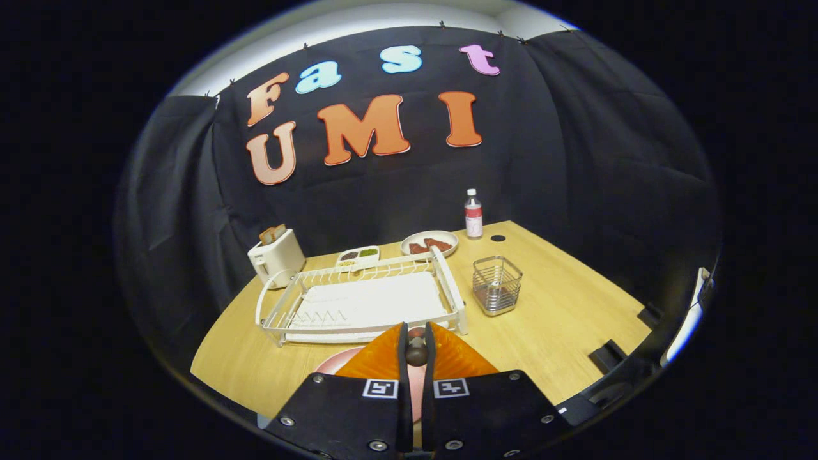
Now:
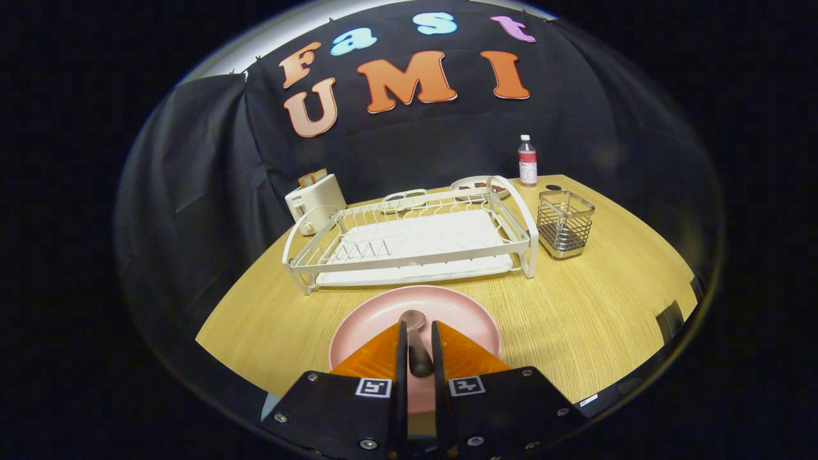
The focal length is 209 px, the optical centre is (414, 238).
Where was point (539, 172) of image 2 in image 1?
[485, 223]
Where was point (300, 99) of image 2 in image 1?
[262, 143]
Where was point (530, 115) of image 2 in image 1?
[480, 163]
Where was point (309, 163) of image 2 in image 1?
[269, 212]
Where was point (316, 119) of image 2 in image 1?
[275, 166]
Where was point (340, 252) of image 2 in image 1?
[303, 316]
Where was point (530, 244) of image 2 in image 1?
[459, 314]
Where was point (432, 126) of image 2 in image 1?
[384, 180]
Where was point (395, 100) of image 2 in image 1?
[351, 152]
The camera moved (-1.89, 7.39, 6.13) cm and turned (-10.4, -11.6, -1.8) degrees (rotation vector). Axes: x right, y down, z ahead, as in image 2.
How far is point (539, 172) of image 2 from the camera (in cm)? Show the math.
Match in image 1: (485, 223)
Lens distortion: too large to triangulate
Depth ~ 69.9 cm
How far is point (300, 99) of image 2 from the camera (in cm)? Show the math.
Match in image 1: (262, 143)
Lens distortion: too large to triangulate
Depth ~ 59.2 cm
